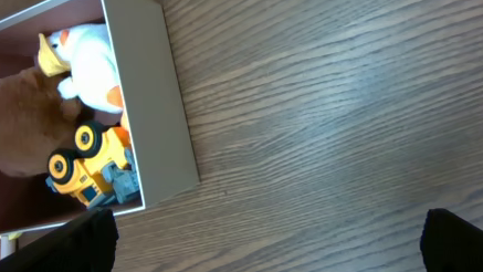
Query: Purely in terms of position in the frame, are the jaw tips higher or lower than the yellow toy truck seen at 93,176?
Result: The jaw tips are lower in the frame.
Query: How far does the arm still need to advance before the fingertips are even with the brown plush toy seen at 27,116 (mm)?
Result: That'd be 230 millimetres.
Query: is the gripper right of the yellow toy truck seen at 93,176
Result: yes
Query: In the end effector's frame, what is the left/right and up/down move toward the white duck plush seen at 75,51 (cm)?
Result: Shift 17.7 centimetres left and 2.7 centimetres down.
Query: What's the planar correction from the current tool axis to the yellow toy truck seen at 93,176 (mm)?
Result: Shift 160 millimetres left and 133 millimetres down.
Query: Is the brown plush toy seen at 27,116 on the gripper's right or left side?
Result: Left, as far as I can tell.
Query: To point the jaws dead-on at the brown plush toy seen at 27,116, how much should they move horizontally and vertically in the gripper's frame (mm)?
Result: Move 228 millimetres left and 86 millimetres down.
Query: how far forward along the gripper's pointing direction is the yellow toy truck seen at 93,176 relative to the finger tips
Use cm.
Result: 20.1 centimetres.
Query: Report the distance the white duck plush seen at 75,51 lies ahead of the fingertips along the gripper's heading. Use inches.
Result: About 9.8 inches, forward only.
